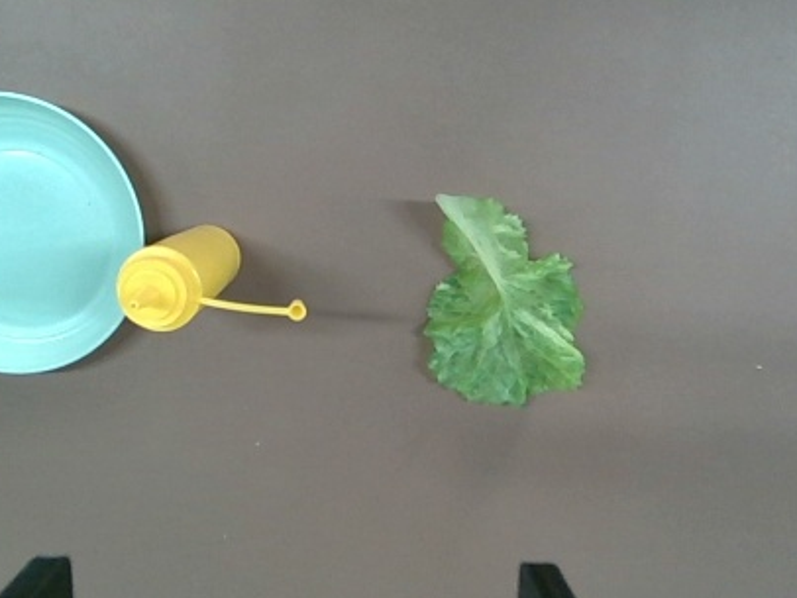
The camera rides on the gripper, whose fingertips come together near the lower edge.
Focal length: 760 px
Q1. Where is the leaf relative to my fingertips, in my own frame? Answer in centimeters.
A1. 12.4 centimetres to the right, 0.8 centimetres up, 37.6 centimetres forward

